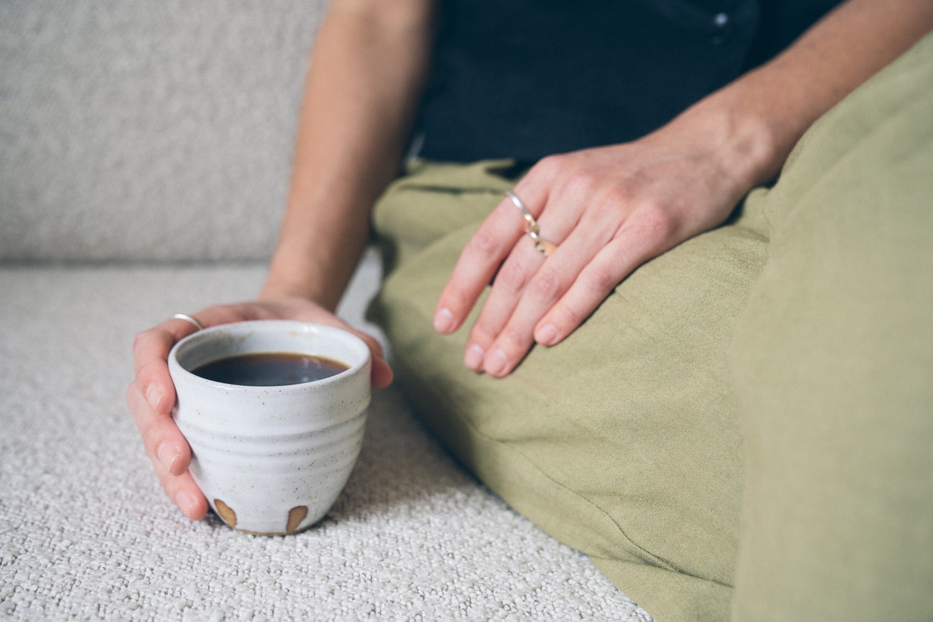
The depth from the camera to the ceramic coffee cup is 34.5 centimetres.
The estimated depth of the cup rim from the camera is 39.9 centimetres.
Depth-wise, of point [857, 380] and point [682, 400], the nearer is point [857, 380].
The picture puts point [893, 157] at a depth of 27.6 centimetres.
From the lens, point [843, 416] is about 26.3 centimetres away.
